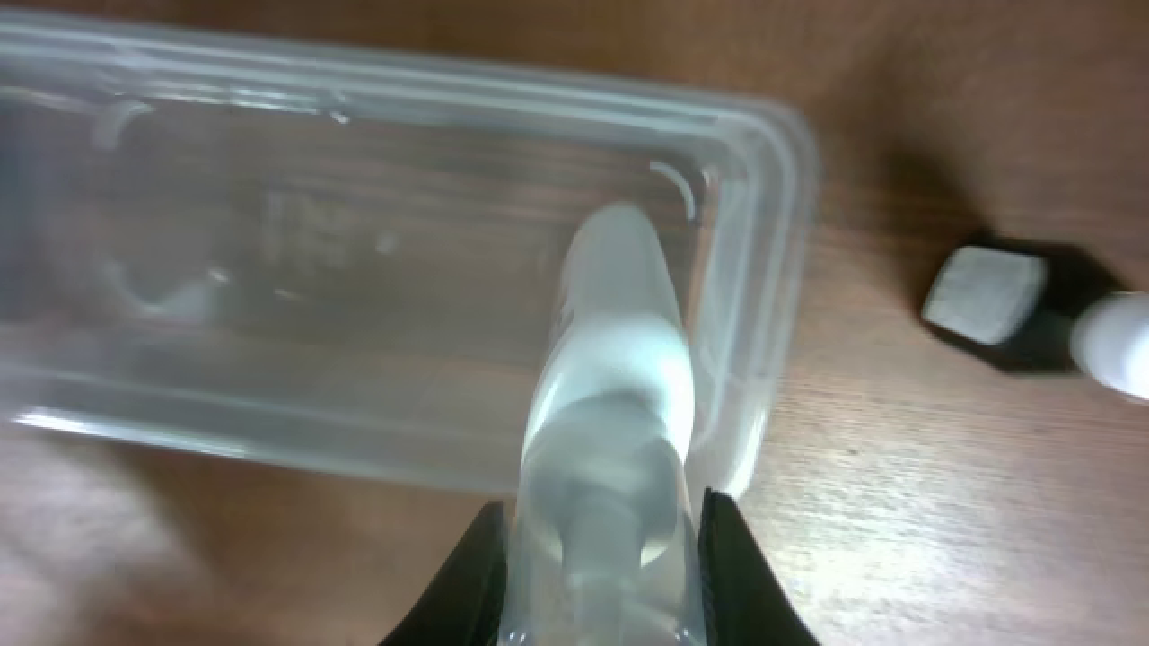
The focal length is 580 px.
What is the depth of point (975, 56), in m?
0.25
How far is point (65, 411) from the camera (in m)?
0.32
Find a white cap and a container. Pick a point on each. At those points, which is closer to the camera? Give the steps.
White cap: at (1110, 331), depth ≈ 17.4 cm
Container: at (293, 209), depth ≈ 28.3 cm
Comparison: 17.4 < 28.3
Answer: white cap
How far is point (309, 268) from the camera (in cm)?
28.9
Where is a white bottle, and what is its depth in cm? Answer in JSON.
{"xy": [623, 600], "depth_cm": 7.2}
